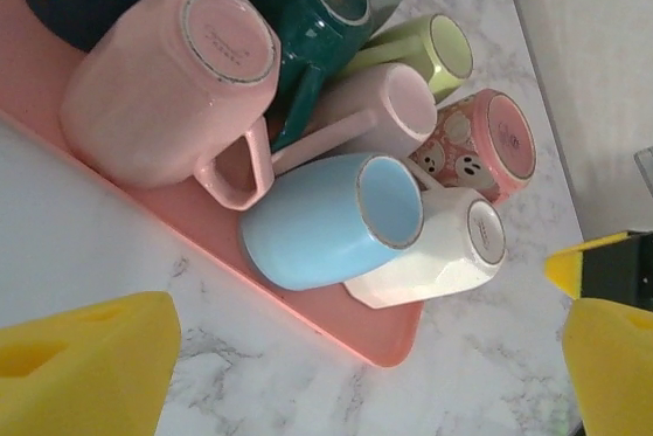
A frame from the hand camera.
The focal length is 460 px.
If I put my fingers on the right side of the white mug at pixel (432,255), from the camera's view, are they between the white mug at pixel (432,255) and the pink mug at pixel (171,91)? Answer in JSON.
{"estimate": "no"}
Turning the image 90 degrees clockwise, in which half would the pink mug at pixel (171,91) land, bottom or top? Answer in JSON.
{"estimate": "top"}
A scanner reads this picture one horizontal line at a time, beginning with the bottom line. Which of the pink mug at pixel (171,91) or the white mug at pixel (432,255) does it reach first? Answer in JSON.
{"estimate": "the white mug"}
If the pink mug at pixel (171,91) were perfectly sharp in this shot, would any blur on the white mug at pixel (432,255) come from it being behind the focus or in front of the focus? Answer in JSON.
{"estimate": "behind the focus"}
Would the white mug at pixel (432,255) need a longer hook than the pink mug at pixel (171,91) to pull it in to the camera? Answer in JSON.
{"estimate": "yes"}
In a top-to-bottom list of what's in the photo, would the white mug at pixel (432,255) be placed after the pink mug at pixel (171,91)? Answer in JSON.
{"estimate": "yes"}
